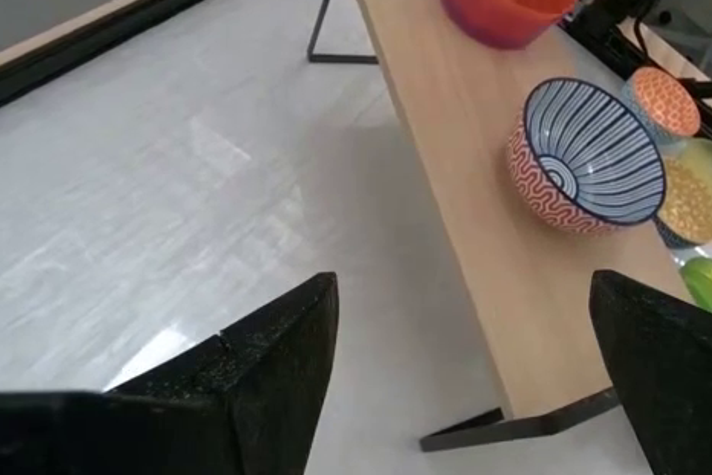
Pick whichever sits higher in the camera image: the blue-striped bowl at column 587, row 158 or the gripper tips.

the blue-striped bowl at column 587, row 158

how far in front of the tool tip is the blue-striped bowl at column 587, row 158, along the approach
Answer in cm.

27.8

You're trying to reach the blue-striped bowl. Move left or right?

right

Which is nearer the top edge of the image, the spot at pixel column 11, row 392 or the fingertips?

the fingertips

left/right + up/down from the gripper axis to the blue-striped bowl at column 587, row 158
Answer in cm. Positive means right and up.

(11.8, -3.9)

